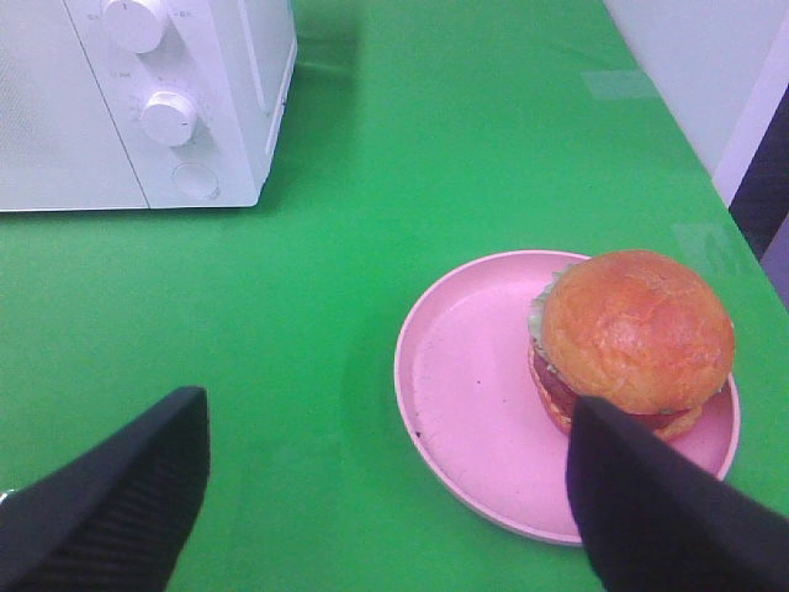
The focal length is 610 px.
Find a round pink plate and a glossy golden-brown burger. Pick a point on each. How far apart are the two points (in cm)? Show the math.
Round pink plate: pixel (475, 395), depth ≈ 39.4 cm
Glossy golden-brown burger: pixel (631, 337), depth ≈ 30.8 cm
Offset in the image plane ≈ 8.1 cm
Depth offset = 39.4 - 30.8 = 8.6 cm
Straight-line distance = sqrt(offset in the image plane^2 + depth offset^2) = sqrt(8.1^2 + 8.6^2) = 11.8 cm
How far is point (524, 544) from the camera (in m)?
0.335
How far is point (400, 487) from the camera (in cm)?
35.9
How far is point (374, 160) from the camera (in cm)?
57.0
